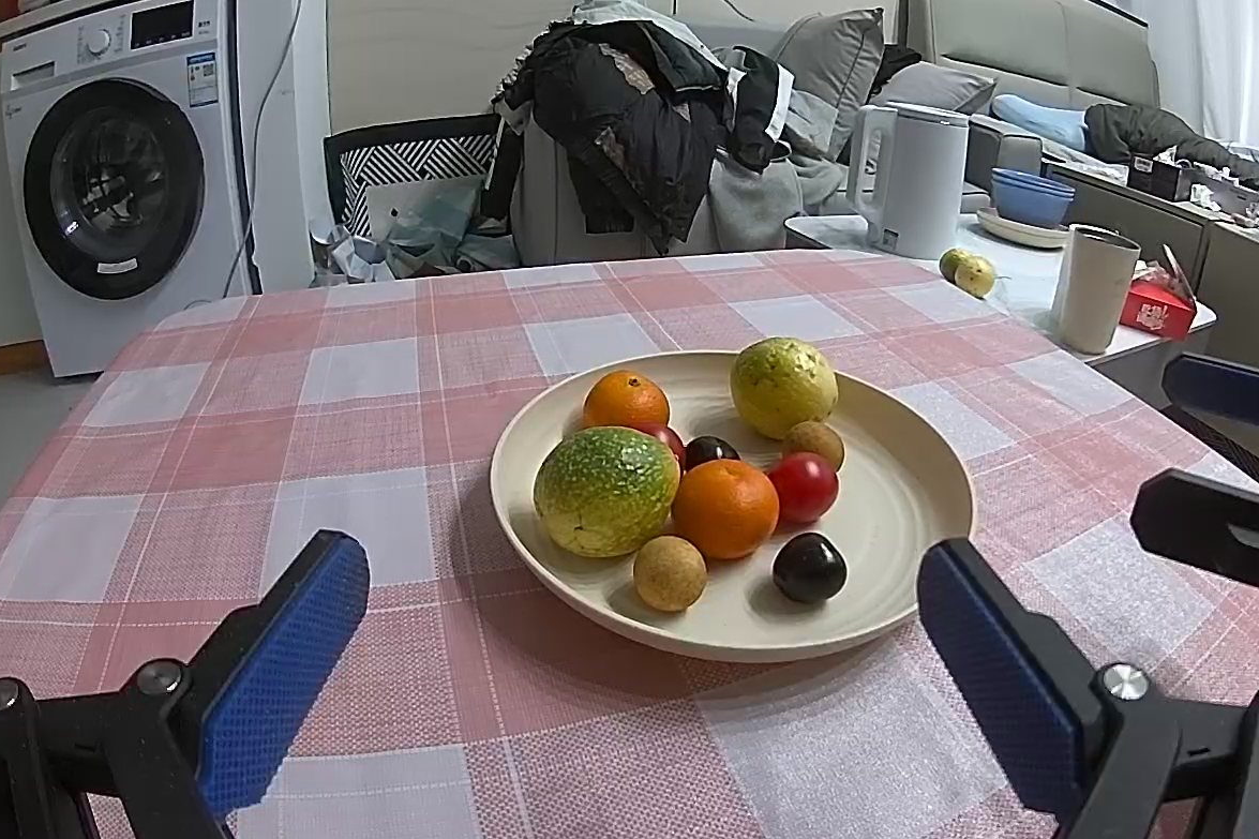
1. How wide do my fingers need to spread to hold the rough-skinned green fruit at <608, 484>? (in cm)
6 centimeters or so.
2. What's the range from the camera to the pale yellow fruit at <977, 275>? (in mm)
932 millimeters, roughly.
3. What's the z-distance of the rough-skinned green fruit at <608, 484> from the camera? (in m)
Estimated at 0.26 meters.
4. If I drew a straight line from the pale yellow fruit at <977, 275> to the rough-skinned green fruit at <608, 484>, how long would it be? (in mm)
It's about 875 millimeters.
